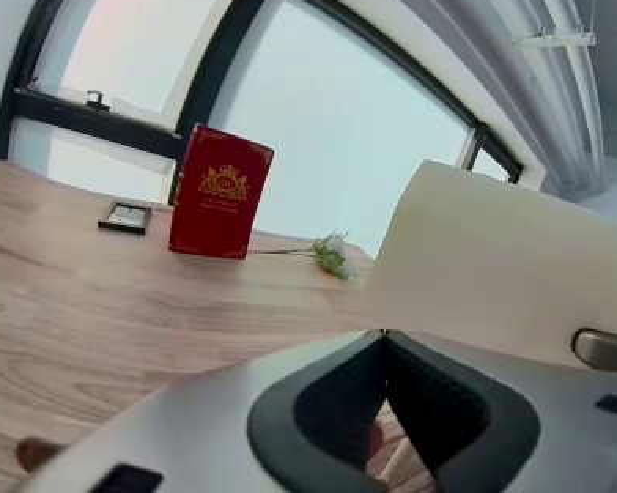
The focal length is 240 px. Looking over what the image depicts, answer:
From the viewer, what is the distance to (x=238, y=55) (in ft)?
2.917

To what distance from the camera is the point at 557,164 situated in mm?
1571

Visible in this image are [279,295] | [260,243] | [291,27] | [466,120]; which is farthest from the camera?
[466,120]

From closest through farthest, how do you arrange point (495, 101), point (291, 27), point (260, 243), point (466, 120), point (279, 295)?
point (279, 295), point (260, 243), point (291, 27), point (495, 101), point (466, 120)

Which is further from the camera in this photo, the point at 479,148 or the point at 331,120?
the point at 479,148

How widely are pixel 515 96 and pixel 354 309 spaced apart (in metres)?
1.810

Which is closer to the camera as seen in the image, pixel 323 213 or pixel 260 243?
pixel 260 243

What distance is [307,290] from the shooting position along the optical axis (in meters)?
0.556

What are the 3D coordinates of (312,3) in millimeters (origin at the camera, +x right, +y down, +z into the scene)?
(-74, -1132, 824)

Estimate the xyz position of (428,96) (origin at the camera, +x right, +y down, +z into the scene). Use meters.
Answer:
(0.729, -0.978, 1.212)

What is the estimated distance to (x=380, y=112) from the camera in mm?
1176

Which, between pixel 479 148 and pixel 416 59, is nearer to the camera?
pixel 416 59

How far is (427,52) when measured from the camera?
2.965 feet

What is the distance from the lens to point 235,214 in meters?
0.556

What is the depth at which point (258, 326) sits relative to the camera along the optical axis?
1.346 feet

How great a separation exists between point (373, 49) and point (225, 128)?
88.0 centimetres

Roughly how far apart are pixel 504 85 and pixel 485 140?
54.7 centimetres

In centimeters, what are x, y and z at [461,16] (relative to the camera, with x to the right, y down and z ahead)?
(68.3, -117.5, 69.7)

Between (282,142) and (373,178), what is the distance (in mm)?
574

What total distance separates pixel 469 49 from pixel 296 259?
1365mm

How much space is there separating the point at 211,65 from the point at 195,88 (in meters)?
0.110

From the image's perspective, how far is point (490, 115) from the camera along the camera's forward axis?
1.186 m

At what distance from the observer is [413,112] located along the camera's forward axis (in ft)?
4.035
